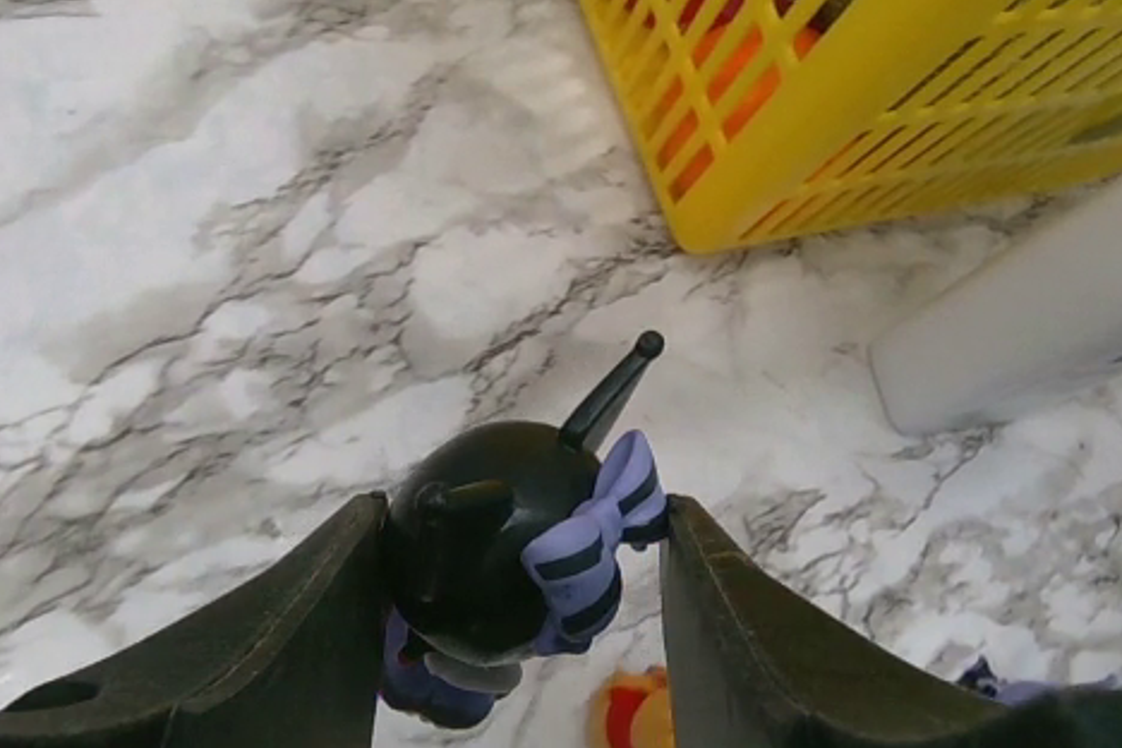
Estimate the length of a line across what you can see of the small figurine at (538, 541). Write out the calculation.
True size ≈ 3.4 cm
Opposite edges: (464, 434), (600, 631)
Apparent size = √((600 - 464)² + (631 - 434)²) = 239 px
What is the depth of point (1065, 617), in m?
0.390
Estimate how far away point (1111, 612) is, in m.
0.399
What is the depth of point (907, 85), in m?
0.257
